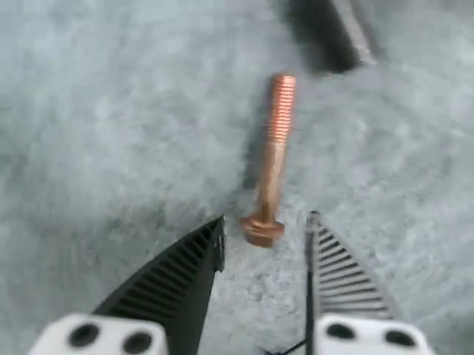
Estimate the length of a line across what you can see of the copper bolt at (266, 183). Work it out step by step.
Actual size ~ 7.8 cm
Opposite edges: (261, 247), (275, 75)
Size in the image = sqrt((275 - 261)**2 + (247 - 75)**2) = 173 px
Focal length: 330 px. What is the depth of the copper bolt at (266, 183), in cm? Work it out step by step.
Depth = focal length * actual size / size in the image = 330 * 7.8 / 173 = 14.9 cm
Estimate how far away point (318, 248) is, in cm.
10.8
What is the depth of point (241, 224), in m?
0.176
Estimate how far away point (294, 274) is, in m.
0.188
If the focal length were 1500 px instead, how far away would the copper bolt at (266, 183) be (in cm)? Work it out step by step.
Depth = focal length * actual size / size in the image = 1500 * 7.8 / 173 = 67.6 cm
